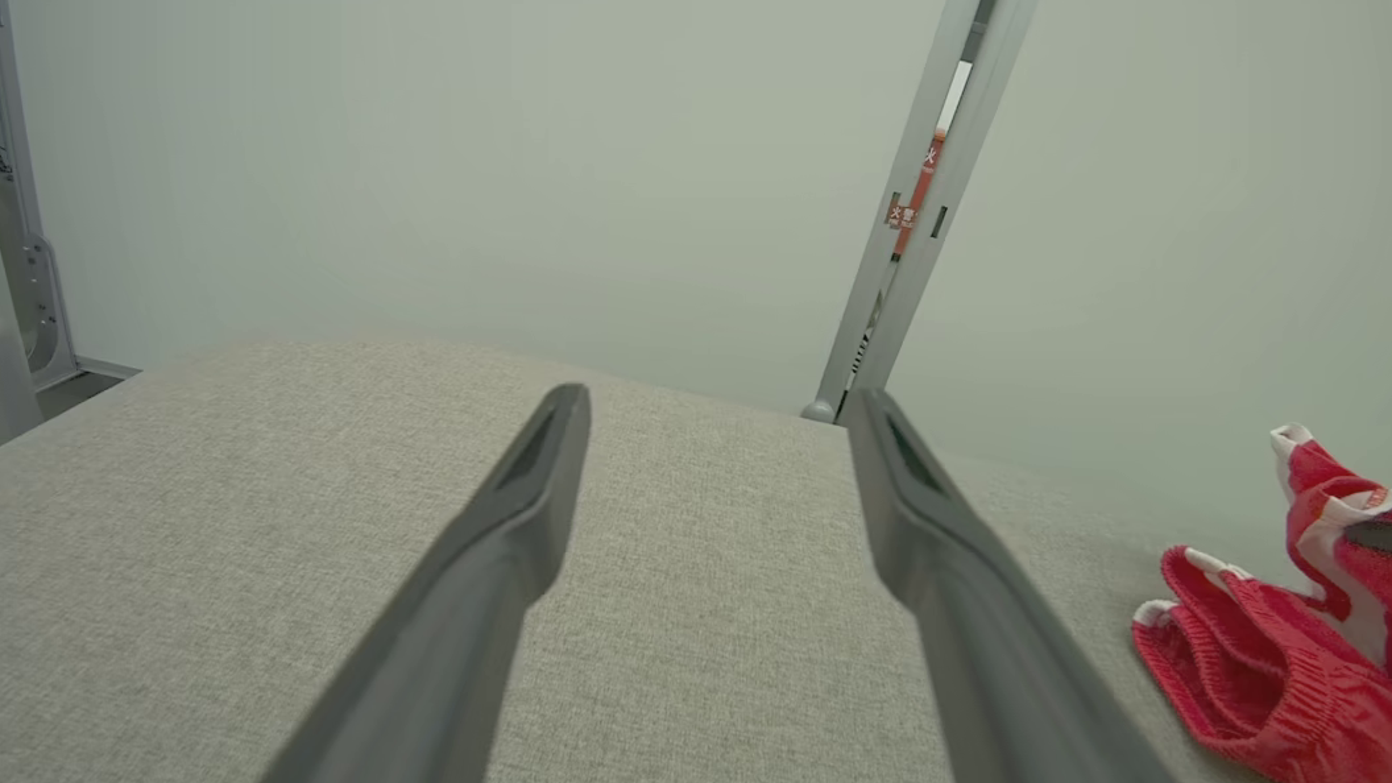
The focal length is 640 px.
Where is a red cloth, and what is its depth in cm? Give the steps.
Position in the image: (1287, 701)
Edge pixels: (1281, 782), (1381, 671)
Size in pixels = sqrt((1381 - 1281)^2 + (782 - 671)^2) = 149 px
True size: about 5.7 cm
Distance = focal length * true size / size in pixels = 640 * 5.7 / 149 = 24.5 cm
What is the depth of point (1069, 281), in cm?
70.7
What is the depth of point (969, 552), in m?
0.073
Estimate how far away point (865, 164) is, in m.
0.674
